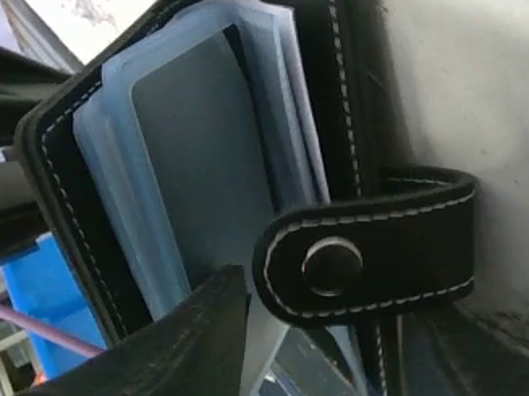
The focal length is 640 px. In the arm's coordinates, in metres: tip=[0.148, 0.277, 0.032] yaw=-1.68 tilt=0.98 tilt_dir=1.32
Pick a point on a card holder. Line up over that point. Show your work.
Card holder: pixel (358, 261)
Going straight down, the gripper lands at: (385, 242)
Offset right in the picture ≈ 0.025 m, after correcting for the viewing angle (in raw pixels, the point is left of the landing spot)
Offset up in the picture ≈ 0.033 m, after correcting for the viewing angle (in raw pixels, the point is below the landing spot)
Picture right, in the arm's axes = (cos(yaw), sin(yaw)) = (cos(-1.68), sin(-1.68)) = (-0.109, -0.994)
Picture up, in the arm's axes = (-sin(yaw), cos(yaw)) = (0.994, -0.109)
Move = offset right × picture right + offset up × picture up = 0.025 × (-0.109, -0.994) + 0.033 × (0.994, -0.109) = (0.030, -0.028) m
New position = tip + move = (0.148, 0.277) + (0.030, -0.028) = (0.178, 0.249) m
Distance to move = √(0.030² + (-0.028)²) = 0.041 m
Already lined up (within 0.02 m)? 0.041 ≥ 0.02, so no
